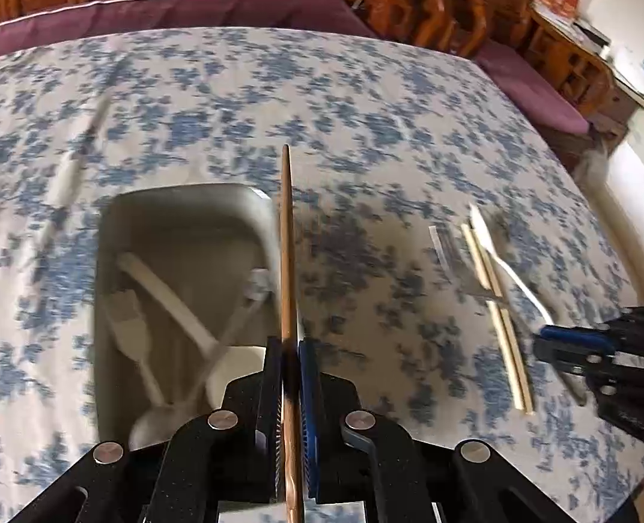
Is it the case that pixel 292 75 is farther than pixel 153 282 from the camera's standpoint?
Yes

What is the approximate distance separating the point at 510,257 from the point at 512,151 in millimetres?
226

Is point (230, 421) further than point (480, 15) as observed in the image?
No

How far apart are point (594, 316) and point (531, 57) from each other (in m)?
1.378

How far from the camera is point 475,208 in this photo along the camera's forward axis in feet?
1.185

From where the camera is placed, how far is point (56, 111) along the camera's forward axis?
330mm

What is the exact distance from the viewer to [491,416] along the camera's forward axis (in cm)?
26.5

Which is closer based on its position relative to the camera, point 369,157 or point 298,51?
point 369,157

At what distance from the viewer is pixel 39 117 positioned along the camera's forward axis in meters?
0.320

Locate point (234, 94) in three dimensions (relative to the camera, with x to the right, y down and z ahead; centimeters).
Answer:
(-10.3, -20.2, 40.5)

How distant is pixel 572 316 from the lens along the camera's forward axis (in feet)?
1.143

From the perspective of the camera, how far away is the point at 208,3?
81.1cm

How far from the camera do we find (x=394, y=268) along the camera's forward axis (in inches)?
12.61

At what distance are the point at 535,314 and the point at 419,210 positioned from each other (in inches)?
6.52

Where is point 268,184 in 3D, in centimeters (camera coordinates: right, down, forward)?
(-4.9, -7.2, 33.8)

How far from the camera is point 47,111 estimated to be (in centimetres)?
32.8

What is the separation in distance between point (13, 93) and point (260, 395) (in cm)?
53.8

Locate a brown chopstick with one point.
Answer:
[286, 268]
